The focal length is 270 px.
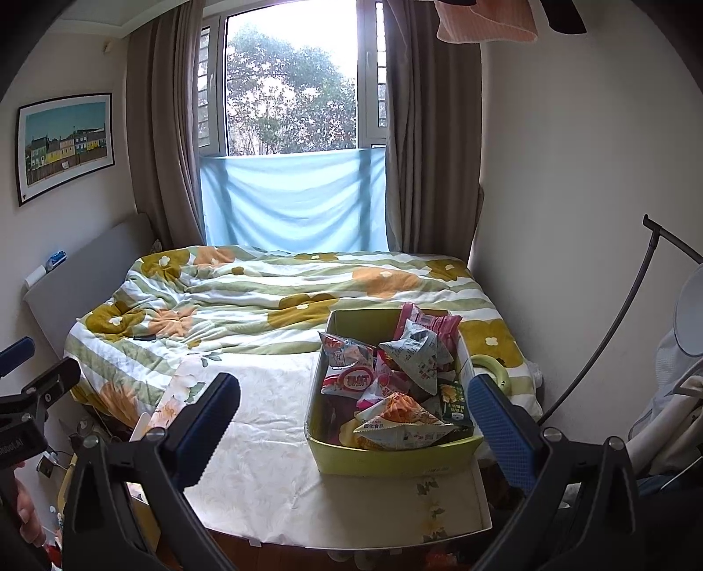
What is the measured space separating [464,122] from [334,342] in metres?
1.609

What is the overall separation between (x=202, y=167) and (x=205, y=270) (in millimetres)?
837

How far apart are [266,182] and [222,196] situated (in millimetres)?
349

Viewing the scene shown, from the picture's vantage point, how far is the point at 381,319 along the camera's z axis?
610 mm

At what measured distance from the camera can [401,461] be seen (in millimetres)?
336

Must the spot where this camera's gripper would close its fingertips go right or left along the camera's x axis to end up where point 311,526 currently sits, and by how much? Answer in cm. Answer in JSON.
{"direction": "left", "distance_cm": 6.6}

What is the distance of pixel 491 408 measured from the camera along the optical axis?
0.284 ft

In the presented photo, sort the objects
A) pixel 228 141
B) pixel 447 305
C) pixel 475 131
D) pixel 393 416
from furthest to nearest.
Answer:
pixel 228 141
pixel 475 131
pixel 447 305
pixel 393 416

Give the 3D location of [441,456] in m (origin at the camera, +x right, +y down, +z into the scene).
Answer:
(0.129, 0.227, 0.326)

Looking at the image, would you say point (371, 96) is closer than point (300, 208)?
Yes

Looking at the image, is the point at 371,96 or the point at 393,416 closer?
the point at 393,416

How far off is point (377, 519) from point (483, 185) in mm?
1757

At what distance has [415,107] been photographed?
4.055 feet

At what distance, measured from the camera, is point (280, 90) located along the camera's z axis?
135.2cm

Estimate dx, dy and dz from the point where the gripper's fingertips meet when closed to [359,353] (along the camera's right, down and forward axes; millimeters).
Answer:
(11, 58, 333)

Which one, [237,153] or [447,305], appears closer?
[447,305]

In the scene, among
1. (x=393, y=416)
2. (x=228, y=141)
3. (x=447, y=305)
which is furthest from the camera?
(x=228, y=141)

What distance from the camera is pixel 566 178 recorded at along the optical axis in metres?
0.707

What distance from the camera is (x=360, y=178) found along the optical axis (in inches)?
66.36

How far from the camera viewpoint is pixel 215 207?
67.89 inches

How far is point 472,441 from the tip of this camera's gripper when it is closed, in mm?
288

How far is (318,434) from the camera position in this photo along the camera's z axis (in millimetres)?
395

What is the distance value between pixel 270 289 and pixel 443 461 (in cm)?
110.3

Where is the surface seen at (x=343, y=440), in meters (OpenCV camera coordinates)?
(-0.014, 0.231, 0.397)

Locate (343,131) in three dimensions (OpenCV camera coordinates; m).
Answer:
(-0.056, -1.111, 1.538)

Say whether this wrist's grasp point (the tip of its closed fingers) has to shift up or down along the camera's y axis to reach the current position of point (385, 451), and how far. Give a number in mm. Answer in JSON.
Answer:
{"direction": "down", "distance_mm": 168}

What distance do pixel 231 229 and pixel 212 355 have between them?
1435 mm
